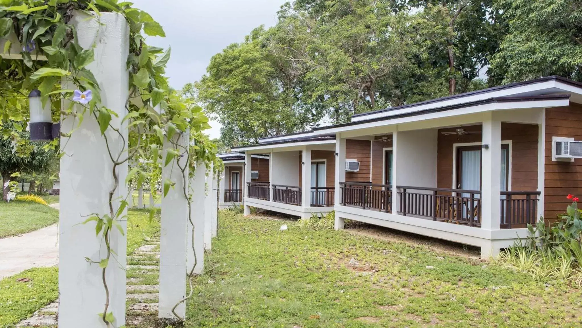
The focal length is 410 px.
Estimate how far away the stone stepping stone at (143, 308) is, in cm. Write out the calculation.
Opposite edges: (128, 308), (158, 308)
Physical size ~ 34.4 cm
Size in pixels = 158 - 128 = 30 px
Depth = focal length * physical size / size in pixels = 410 * 34.4 / 30 = 470.1 cm
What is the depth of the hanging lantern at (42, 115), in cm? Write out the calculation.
Opposite edges: (37, 89), (38, 141)
Physical size ~ 27.2 cm
Size in pixels = sqrt((38 - 37)**2 + (141 - 89)**2) = 52 px
Depth = focal length * physical size / size in pixels = 410 * 27.2 / 52 = 214.5 cm
